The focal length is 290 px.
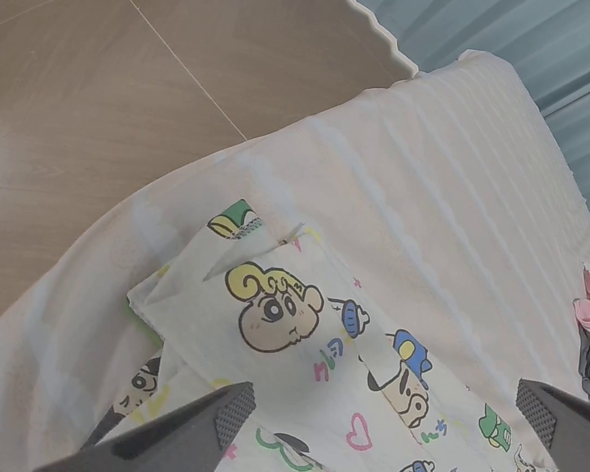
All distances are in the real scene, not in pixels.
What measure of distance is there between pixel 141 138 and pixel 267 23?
0.627 meters

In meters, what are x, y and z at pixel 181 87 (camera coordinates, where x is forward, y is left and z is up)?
(0.678, 0.298, 0.360)

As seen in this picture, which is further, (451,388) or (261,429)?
(451,388)

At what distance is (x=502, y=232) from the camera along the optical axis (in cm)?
30.6

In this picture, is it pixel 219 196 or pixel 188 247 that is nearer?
pixel 188 247

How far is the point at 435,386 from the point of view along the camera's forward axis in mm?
175

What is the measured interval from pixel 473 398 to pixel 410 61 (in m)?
1.516

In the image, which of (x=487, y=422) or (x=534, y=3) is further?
(x=534, y=3)

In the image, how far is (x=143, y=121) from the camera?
2.013 ft

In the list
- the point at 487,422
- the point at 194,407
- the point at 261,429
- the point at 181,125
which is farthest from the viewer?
the point at 181,125

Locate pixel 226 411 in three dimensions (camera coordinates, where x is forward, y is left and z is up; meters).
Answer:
(0.082, 0.024, -0.053)

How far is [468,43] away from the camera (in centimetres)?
97.4

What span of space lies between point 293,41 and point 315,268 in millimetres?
1028

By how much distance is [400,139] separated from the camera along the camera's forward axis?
273mm

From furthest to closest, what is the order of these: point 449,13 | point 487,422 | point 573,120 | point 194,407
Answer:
point 449,13 > point 573,120 > point 487,422 > point 194,407

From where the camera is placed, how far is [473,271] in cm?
25.1

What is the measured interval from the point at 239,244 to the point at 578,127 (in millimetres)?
1459

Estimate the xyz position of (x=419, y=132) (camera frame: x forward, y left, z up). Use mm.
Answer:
(293, -135, 120)

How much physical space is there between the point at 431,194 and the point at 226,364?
9.38 inches

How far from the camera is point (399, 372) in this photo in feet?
0.490

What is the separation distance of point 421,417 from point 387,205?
0.164 metres

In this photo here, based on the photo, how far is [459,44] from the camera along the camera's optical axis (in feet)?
3.310

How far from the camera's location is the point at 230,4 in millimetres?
845
